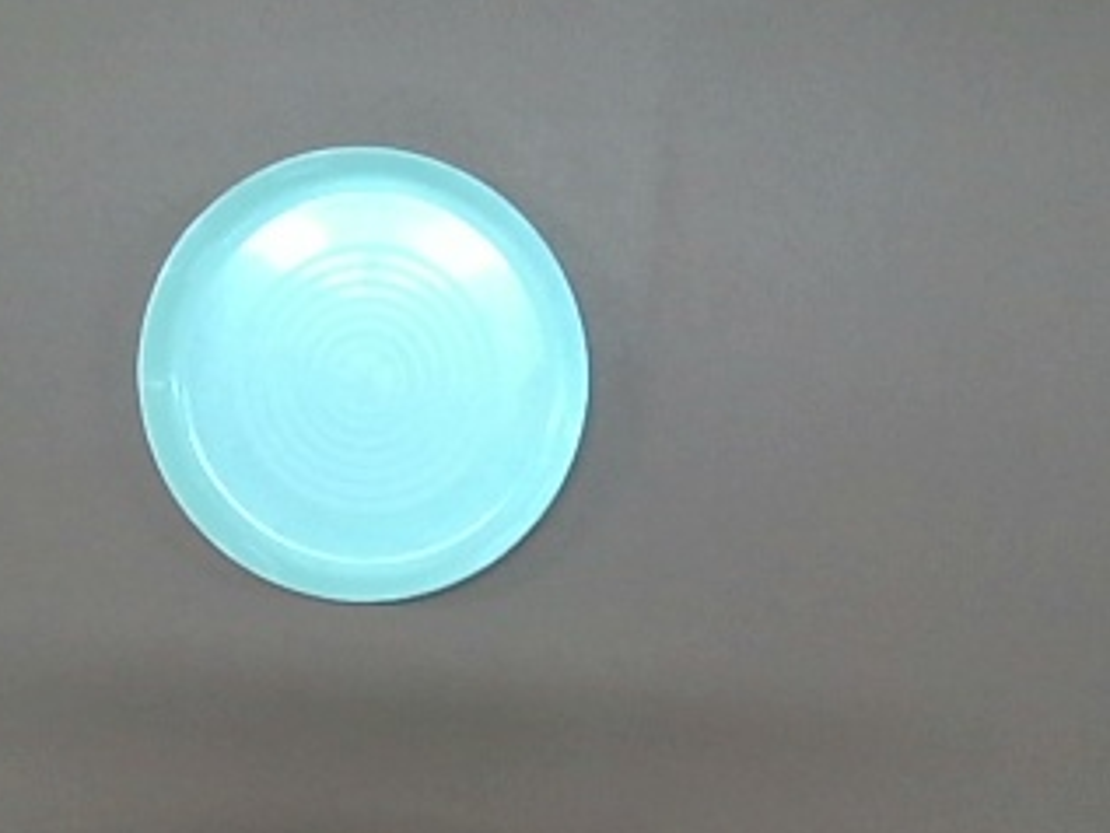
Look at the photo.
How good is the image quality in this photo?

It's a bit soft and grainy, with bright glare washing out some spots.

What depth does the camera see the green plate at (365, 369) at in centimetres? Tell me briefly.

Approximately 57.4 centimeters.

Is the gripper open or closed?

Can't tell, no gripper is visible

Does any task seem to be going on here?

No clear task is visible

